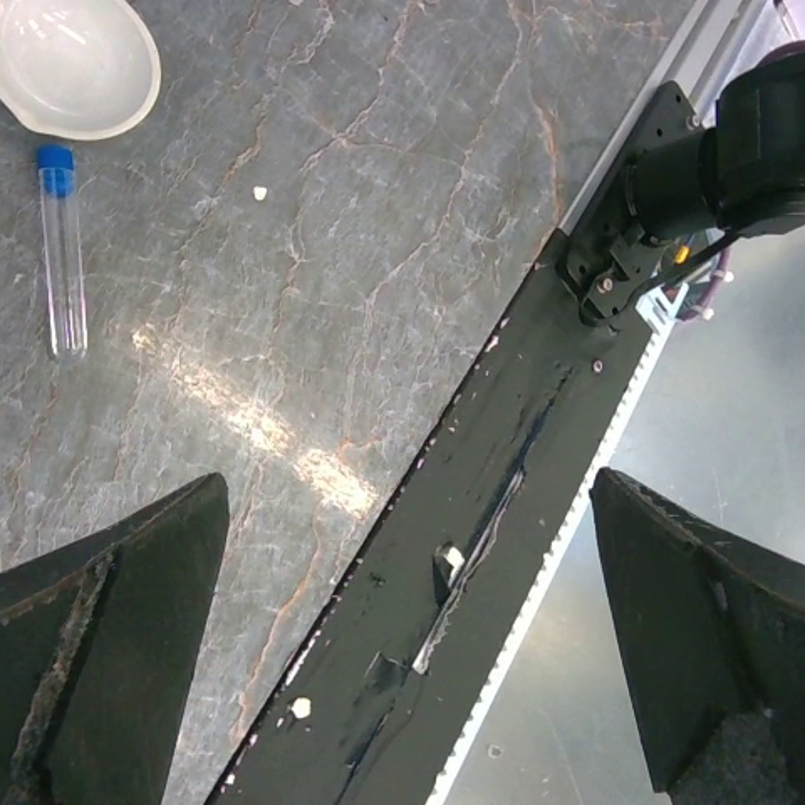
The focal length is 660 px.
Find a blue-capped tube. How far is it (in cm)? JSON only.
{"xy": [64, 252], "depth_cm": 26.3}
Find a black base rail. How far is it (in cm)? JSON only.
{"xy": [492, 505], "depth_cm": 39.0}
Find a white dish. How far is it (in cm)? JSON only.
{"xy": [64, 66], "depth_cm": 25.4}
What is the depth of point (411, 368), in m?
0.362
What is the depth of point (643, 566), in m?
0.116
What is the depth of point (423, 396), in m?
0.366
